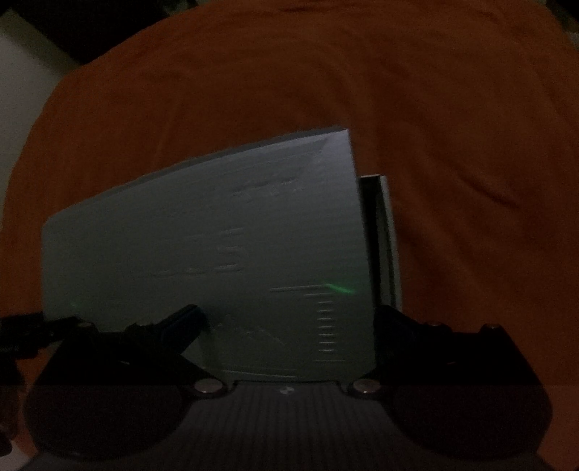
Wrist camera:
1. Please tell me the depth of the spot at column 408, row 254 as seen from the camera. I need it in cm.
26.5 centimetres.
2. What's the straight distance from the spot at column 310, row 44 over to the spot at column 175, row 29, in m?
0.400 metres.
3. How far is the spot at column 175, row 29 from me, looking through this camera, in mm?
464 millimetres.
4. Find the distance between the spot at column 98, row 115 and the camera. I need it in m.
0.451 metres.
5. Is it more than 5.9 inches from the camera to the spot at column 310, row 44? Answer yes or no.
Yes.
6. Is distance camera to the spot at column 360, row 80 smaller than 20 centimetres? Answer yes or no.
No.
